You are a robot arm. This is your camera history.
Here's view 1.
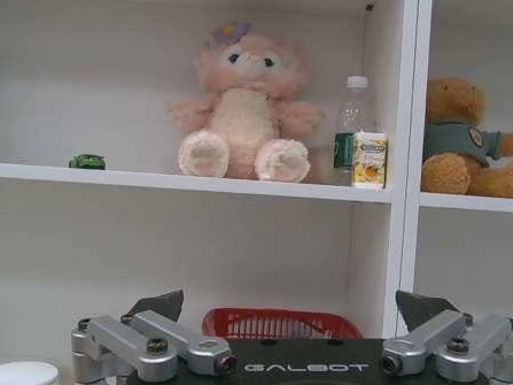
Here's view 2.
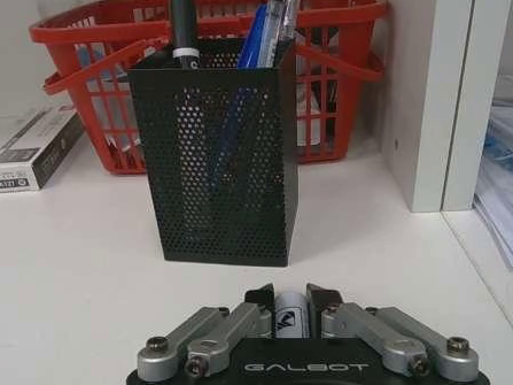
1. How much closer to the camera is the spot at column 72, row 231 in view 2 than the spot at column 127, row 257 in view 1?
54.1 cm
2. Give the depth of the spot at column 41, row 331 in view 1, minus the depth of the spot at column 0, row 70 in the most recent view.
35.0 cm
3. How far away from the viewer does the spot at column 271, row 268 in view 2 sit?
24.9 cm
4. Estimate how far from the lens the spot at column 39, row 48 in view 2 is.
47.4 cm
